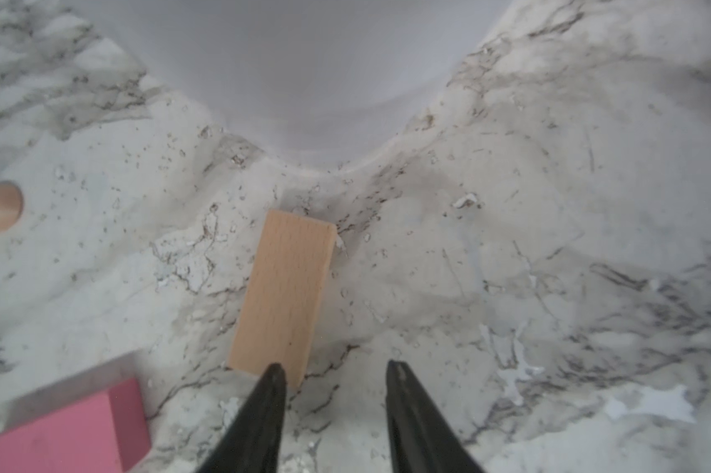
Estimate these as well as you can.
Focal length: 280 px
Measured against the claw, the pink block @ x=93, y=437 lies left.
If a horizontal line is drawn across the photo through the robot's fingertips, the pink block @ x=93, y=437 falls below it.
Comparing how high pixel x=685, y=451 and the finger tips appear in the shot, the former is lower.
